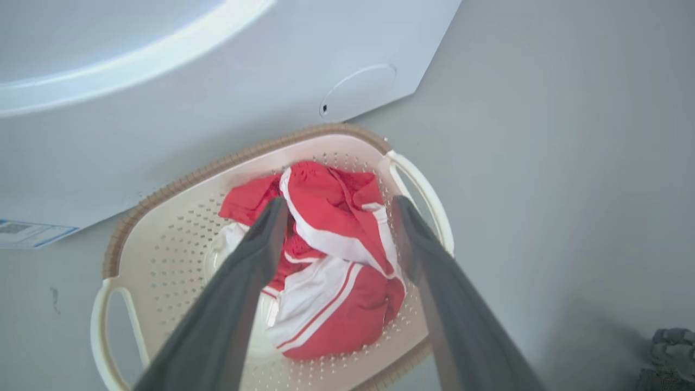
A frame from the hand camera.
Prompt: Find the depth of the basket at (x=163, y=254).
Response: Roughly 275 mm from the viewpoint.

Prompt: Point to any clothes, then give the depth in millimeters.
Response: (x=336, y=261), 297 mm

Prompt: Depth of the point at (x=496, y=56) from the viewer?
Response: Somewhere near 502 mm.

Prompt: What distance separates the point at (x=478, y=257) from the camera?
Response: Looks like 393 mm.

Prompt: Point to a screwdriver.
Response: No screwdriver in view, so I can't say.

